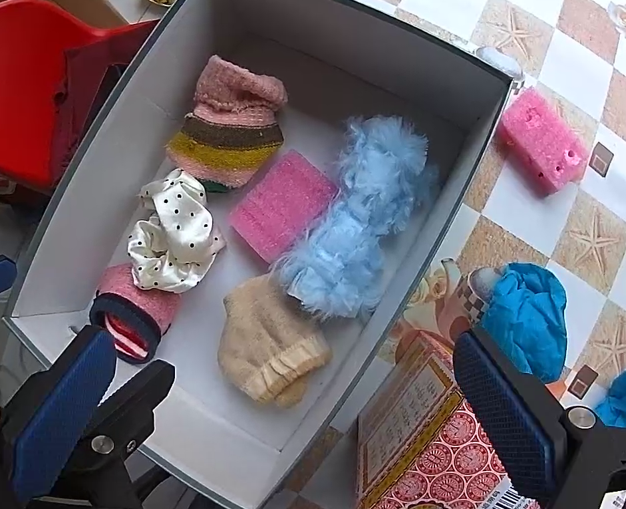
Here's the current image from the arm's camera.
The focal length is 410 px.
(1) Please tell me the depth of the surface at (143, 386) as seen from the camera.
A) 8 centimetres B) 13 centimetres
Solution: B)
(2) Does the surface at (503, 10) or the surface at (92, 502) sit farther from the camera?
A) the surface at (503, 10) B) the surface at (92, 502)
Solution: A)
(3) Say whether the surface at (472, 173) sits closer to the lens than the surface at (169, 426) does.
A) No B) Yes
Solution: B)
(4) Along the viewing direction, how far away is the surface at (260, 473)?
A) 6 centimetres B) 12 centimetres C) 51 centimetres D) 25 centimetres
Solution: D)
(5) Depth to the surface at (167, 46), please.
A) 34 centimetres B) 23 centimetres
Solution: B)
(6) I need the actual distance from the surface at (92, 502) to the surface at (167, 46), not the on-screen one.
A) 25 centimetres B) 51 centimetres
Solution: A)
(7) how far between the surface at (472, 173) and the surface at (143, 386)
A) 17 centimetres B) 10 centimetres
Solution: A)
